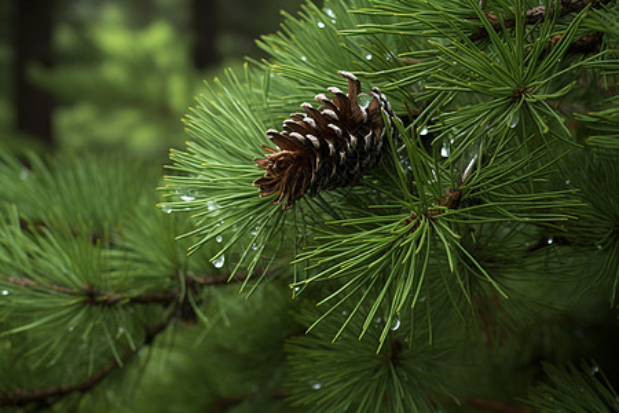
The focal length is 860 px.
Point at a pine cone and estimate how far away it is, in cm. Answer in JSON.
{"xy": [325, 145], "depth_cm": 32.3}
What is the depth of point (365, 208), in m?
0.36
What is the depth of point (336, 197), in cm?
36.6
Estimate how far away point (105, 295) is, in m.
0.40
